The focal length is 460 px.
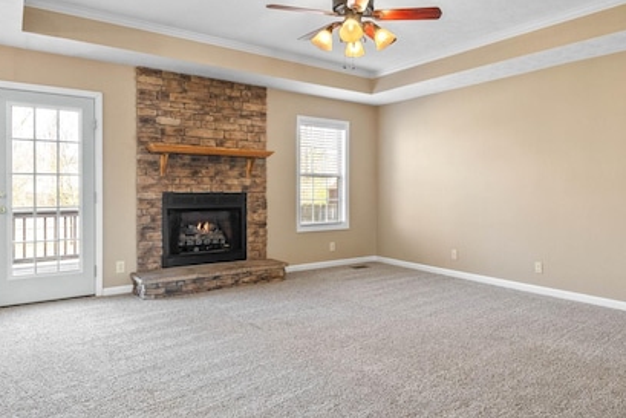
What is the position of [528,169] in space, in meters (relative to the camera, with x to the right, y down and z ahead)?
(2.51, -0.46, 5.14)

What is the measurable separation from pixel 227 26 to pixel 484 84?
315 cm

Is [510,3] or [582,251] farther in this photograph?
[582,251]

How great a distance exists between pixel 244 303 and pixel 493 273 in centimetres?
303

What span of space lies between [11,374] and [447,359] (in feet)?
9.28

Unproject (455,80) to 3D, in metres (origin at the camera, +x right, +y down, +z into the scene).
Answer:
(1.78, -1.60, 5.55)

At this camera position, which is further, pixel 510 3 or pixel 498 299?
pixel 498 299

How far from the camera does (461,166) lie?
19.5 feet

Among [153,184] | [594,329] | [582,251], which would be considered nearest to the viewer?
[594,329]

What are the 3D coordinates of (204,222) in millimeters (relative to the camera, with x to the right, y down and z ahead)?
(-1332, 162, 5977)

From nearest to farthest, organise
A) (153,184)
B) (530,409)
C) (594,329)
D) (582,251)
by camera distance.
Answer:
(530,409) → (594,329) → (582,251) → (153,184)

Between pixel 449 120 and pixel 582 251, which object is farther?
pixel 449 120

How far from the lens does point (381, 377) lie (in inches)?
115

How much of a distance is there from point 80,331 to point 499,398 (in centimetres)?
327

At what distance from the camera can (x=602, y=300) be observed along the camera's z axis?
451 cm

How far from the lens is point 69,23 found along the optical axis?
4409mm

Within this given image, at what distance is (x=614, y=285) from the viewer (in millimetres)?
4402

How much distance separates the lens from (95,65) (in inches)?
202

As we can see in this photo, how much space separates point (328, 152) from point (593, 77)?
364cm

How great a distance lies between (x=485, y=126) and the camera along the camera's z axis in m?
5.60

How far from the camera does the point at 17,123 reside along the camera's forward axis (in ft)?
15.8

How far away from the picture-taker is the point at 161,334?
153 inches

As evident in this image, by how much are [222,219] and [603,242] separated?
14.5 ft
